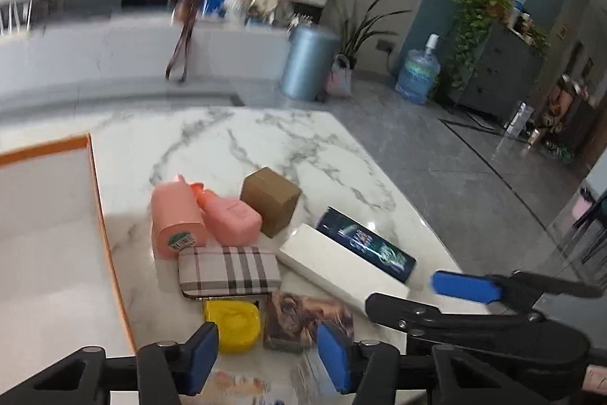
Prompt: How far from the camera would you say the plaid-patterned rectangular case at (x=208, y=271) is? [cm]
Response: ~33.7 centimetres

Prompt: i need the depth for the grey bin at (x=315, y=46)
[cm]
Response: ~148.9 centimetres

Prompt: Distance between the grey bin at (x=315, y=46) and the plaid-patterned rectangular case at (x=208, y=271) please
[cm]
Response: ~157.6 centimetres

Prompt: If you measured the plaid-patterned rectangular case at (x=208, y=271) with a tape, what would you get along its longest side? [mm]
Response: ~103 millimetres

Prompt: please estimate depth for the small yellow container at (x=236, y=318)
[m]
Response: ~0.312 metres

